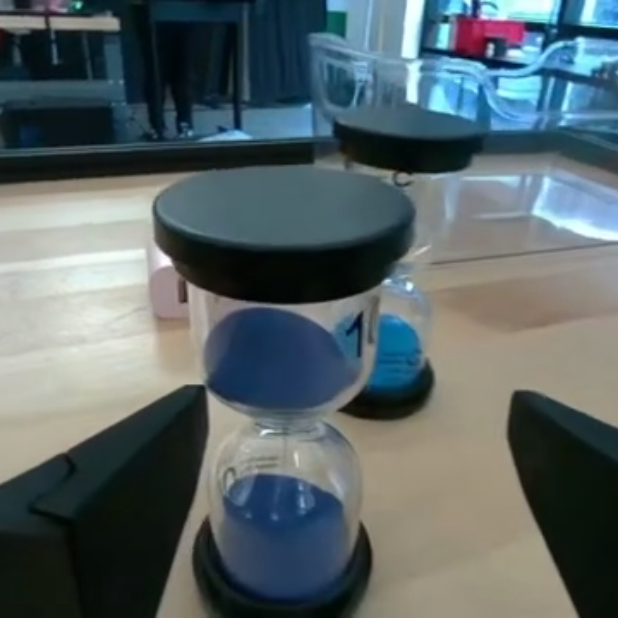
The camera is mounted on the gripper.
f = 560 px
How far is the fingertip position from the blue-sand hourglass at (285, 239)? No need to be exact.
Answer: Roughly 41 millimetres.
